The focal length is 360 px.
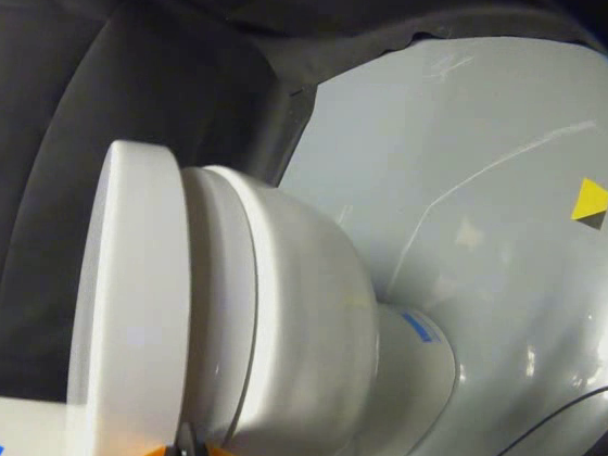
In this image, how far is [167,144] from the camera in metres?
0.644

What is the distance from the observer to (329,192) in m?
0.586

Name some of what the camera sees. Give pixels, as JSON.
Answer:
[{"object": "white toilet", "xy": [288, 316]}, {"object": "grey glossy floor", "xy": [516, 251]}, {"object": "seat", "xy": [214, 294]}, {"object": "small yellow marker", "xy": [591, 201]}, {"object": "toilet lid", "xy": [130, 294]}]

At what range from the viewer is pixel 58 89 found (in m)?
0.508

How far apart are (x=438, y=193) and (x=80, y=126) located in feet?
1.969

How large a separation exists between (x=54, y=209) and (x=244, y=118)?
1.430 feet

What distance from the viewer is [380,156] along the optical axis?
51.3 centimetres

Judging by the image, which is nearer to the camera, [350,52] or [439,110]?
[439,110]

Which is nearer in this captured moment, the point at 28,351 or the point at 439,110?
the point at 439,110

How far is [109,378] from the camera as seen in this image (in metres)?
0.094

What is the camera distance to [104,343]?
9.7cm

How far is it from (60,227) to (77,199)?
7.5 cm

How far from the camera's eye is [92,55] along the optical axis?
523 mm

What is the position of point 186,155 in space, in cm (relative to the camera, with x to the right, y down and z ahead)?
(-22.1, -17.0, 66.8)

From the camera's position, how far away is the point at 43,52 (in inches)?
18.53

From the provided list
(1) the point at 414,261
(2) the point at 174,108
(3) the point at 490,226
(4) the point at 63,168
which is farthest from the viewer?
(2) the point at 174,108

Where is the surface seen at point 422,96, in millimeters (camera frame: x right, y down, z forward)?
(187, -224, 470)

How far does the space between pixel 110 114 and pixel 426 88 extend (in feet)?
1.779
